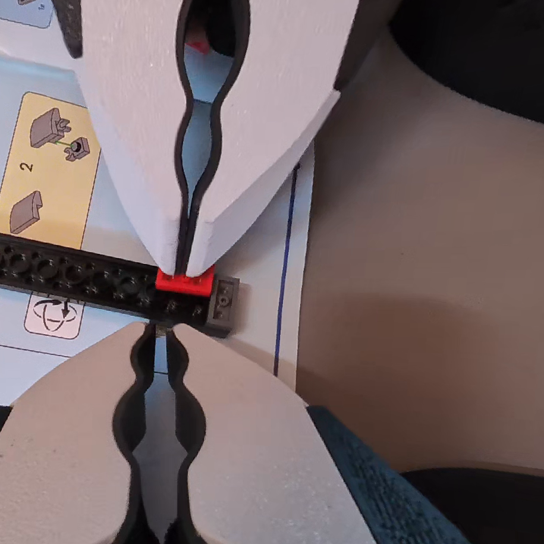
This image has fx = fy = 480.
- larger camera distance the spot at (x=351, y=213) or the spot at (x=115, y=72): the spot at (x=351, y=213)
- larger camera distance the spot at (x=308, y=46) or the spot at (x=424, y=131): the spot at (x=424, y=131)
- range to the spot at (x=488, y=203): 212 millimeters
